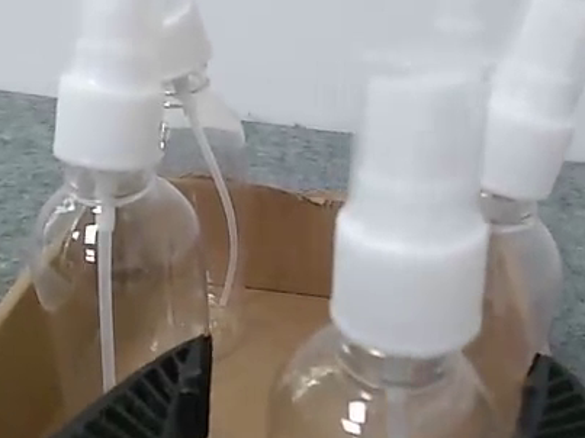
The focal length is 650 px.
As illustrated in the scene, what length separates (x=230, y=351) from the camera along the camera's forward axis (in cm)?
24.0

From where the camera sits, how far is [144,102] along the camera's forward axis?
0.430ft

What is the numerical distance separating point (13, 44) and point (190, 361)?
346 millimetres

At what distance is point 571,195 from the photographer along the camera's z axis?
1.080 feet

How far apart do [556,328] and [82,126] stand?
7.72 inches

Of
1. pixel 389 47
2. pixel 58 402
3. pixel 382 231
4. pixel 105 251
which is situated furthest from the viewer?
pixel 389 47

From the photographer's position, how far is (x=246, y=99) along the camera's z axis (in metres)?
0.39

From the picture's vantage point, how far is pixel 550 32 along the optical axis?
118 millimetres

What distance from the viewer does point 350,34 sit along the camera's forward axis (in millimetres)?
359

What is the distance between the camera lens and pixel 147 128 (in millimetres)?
134

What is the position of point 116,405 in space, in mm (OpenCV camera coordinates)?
(-27, 29, 101)

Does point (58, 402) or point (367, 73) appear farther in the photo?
point (367, 73)

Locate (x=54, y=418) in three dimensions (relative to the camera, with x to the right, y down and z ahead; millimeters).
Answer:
(-77, 64, 211)

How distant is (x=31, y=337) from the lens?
7.47 inches

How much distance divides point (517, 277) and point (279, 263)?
12.2 centimetres

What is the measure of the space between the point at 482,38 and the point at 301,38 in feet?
0.32

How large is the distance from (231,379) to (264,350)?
17 millimetres

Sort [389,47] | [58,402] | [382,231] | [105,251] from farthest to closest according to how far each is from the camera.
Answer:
[389,47] → [58,402] → [105,251] → [382,231]

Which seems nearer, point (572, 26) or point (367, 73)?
point (572, 26)

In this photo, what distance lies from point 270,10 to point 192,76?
19.0 centimetres

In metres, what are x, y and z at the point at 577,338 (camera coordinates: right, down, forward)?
(0.106, 0.045, 0.246)

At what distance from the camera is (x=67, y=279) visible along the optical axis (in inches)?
5.82

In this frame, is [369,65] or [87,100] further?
[369,65]
